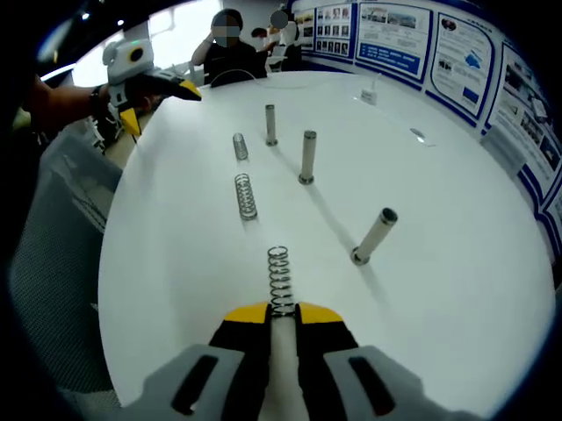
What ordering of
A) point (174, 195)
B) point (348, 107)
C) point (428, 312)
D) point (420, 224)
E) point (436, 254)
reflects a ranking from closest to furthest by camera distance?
point (428, 312) → point (436, 254) → point (420, 224) → point (174, 195) → point (348, 107)

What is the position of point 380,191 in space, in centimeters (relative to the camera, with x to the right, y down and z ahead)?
(11.1, -2.8, 19.1)

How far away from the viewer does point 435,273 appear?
0.129m

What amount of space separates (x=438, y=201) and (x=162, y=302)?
1.083 ft

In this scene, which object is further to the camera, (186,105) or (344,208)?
(186,105)

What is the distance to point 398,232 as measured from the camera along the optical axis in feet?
0.518

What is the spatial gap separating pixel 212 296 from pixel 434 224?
0.237 metres

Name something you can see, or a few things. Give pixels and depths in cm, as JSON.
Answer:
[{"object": "gripped spring", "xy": [279, 276], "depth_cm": 13.6}]

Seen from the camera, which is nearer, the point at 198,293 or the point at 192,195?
the point at 198,293

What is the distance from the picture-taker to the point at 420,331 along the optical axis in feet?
0.324

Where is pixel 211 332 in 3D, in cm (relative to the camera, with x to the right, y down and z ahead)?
(-5.3, 8.5, 10.8)

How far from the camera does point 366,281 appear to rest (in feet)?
0.432

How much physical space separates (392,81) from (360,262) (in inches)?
102.84

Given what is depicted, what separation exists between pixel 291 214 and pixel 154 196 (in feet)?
0.571

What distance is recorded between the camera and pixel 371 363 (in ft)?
0.150

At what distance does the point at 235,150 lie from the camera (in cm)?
23.4

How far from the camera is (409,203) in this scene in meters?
0.182

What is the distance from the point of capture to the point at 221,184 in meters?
0.198
